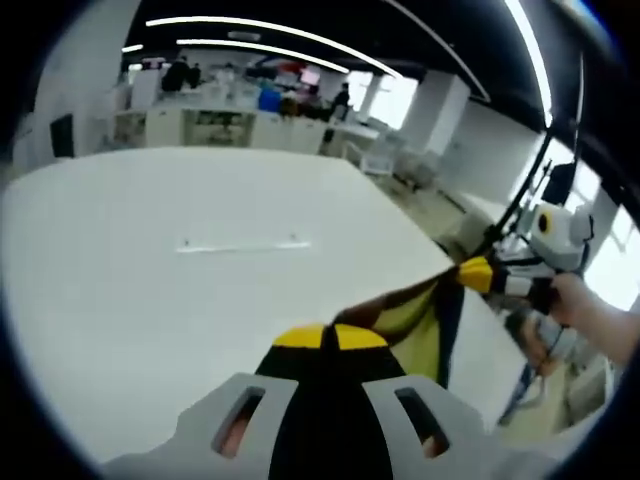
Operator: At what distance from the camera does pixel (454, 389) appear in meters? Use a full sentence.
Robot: The distance from the camera to pixel (454, 389) comes out to 0.26 m.
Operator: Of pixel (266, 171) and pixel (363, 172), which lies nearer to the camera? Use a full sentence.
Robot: Measured from the camera, the closer of pixel (266, 171) and pixel (363, 172) is pixel (266, 171).
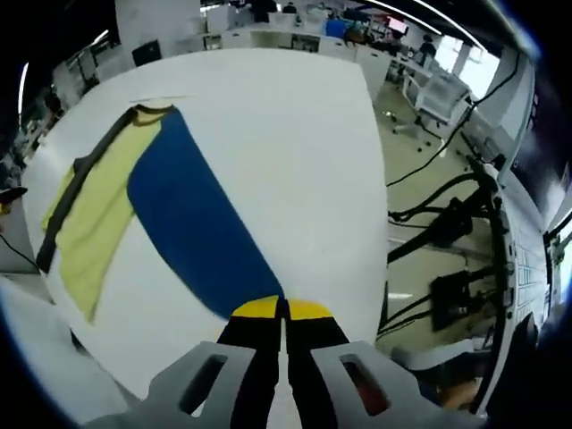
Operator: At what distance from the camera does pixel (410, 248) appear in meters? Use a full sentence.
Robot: The distance from the camera to pixel (410, 248) comes out to 0.44 m.
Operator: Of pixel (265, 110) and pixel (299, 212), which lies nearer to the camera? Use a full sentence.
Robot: Measured from the camera, the closer of pixel (265, 110) and pixel (299, 212) is pixel (299, 212).
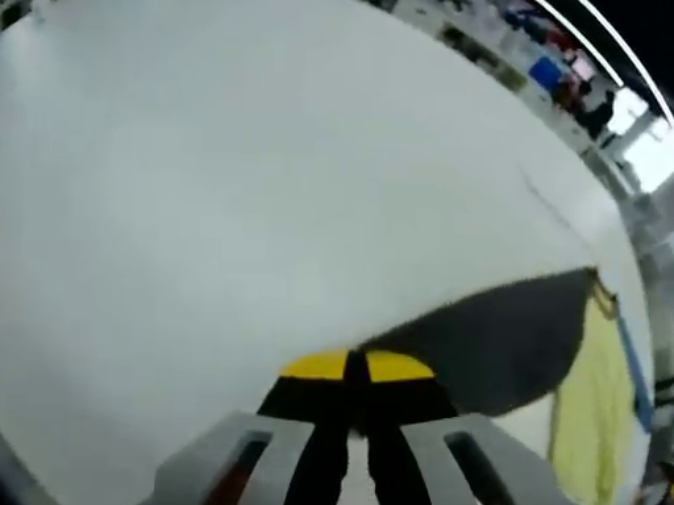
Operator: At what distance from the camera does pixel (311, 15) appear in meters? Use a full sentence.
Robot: The distance from the camera to pixel (311, 15) comes out to 0.42 m.
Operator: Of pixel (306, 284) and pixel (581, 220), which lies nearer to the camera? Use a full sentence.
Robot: Measured from the camera, the closer of pixel (306, 284) and pixel (581, 220) is pixel (306, 284).
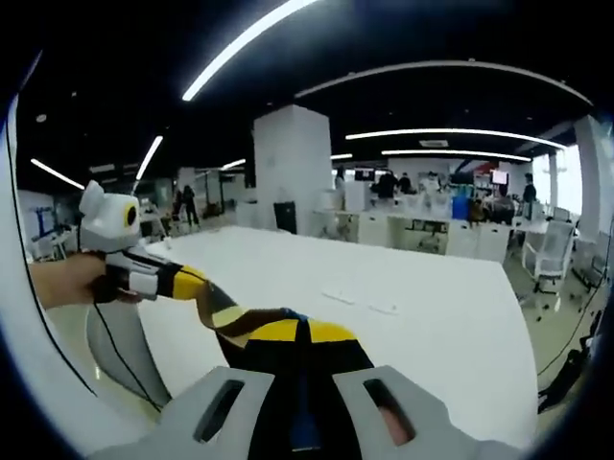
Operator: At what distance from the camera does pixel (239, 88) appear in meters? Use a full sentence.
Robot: The distance from the camera to pixel (239, 88) comes out to 2.49 m.
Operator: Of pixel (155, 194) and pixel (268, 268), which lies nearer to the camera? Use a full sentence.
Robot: Measured from the camera, the closer of pixel (155, 194) and pixel (268, 268) is pixel (268, 268).
